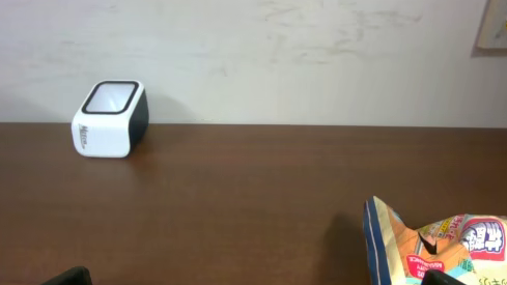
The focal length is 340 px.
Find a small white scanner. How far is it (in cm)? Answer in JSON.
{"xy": [111, 117], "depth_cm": 50.3}
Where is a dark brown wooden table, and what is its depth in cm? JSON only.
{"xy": [235, 216], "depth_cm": 39.7}
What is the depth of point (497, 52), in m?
0.563
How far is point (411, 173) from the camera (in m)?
0.476
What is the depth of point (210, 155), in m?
0.528
